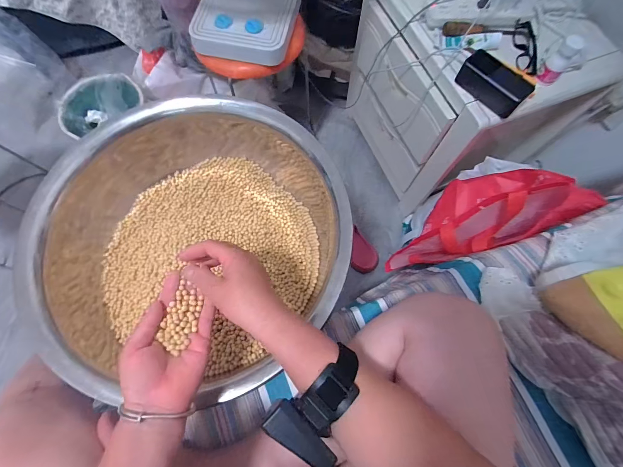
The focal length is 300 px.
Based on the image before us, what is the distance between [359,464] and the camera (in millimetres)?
266

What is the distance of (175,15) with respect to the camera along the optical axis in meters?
0.90

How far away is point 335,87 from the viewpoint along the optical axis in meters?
1.16

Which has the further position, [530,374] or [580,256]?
[580,256]

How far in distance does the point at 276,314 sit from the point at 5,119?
1477mm

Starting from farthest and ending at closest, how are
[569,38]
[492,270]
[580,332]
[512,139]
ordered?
[512,139]
[569,38]
[492,270]
[580,332]

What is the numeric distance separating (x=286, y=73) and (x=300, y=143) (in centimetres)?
86.2

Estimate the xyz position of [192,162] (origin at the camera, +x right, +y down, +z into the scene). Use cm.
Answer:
(-23.6, -14.2, 60.4)

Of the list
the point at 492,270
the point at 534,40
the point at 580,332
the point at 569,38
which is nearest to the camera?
the point at 580,332

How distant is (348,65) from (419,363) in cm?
107.2

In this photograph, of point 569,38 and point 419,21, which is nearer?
point 569,38

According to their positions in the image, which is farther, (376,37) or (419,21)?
(376,37)

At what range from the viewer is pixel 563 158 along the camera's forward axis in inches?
38.42

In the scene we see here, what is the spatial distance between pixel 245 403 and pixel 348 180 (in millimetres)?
860

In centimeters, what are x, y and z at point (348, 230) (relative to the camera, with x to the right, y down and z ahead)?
(5.5, -0.5, 44.4)

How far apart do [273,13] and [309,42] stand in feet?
1.25

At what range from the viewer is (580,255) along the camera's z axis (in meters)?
0.46

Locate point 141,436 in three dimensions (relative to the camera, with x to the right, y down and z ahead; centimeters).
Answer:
(-15.4, 18.3, 27.4)

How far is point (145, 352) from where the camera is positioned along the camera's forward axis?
1.010ft

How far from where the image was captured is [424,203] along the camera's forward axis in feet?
3.03

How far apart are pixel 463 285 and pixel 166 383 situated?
0.41 metres

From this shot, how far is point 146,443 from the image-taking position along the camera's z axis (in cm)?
27.2

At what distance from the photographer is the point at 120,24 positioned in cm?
120.8
